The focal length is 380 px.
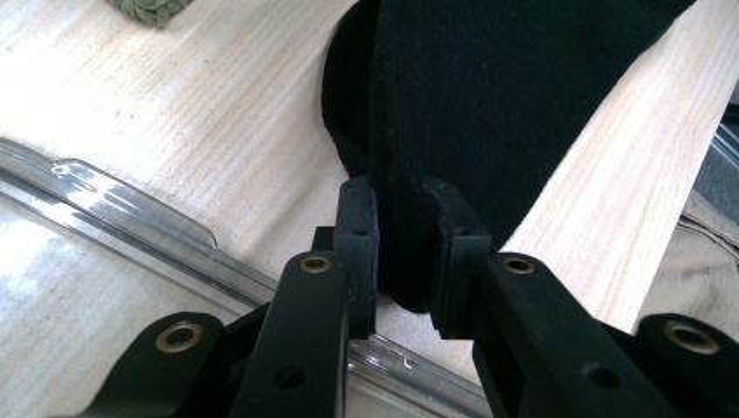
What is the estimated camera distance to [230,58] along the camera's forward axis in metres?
0.11

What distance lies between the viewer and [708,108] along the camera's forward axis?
157 mm

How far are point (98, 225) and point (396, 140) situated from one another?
0.08 metres

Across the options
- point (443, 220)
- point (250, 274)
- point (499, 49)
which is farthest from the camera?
point (499, 49)

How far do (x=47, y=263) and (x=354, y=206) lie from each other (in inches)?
3.01

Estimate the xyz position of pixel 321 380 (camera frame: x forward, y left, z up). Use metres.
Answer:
(0.048, 0.006, -0.022)

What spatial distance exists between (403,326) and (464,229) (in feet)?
0.15

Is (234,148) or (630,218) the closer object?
(234,148)

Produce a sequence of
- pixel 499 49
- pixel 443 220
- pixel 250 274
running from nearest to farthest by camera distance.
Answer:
pixel 443 220 → pixel 250 274 → pixel 499 49

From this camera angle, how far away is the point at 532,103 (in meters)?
0.12

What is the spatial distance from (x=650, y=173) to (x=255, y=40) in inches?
5.92

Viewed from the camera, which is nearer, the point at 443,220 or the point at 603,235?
the point at 443,220

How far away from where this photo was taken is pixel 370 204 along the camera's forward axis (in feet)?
0.28

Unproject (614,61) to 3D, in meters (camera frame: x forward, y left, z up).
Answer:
(0.142, -0.094, 0.056)

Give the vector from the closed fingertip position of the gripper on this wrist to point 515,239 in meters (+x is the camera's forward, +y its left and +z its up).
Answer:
(0.000, -0.033, -0.003)

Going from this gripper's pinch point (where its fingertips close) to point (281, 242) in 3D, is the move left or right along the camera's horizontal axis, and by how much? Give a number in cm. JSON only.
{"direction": "left", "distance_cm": 3.5}

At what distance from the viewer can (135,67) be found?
0.10m

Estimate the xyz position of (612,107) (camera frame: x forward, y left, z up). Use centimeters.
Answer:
(14.4, -9.4, 3.9)

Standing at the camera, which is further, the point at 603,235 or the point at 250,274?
the point at 603,235

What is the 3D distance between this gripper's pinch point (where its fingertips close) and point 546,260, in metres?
0.05

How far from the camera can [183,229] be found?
0.325 ft

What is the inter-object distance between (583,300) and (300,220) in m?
0.10

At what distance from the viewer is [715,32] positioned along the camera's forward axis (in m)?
0.17

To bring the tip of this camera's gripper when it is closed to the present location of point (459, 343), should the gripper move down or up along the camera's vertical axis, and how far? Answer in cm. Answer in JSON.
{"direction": "down", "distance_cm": 3.4}

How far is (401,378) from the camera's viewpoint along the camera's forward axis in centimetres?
10.6

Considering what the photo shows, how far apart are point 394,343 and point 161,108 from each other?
93 mm

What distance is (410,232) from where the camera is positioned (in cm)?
8.4
